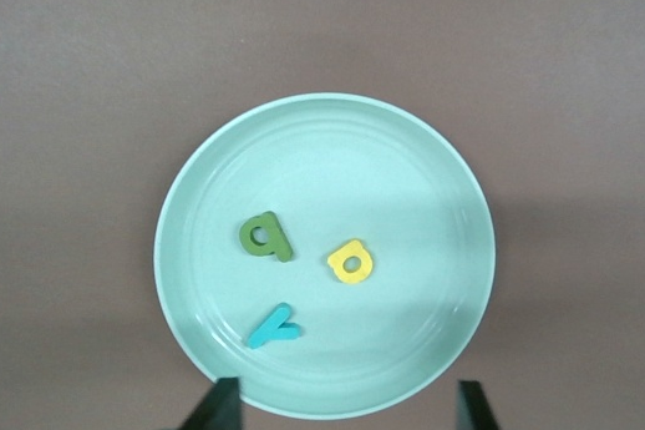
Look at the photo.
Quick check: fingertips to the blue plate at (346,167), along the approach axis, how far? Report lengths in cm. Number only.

13.7

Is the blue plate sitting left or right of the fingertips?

left

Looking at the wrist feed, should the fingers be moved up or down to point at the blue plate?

up

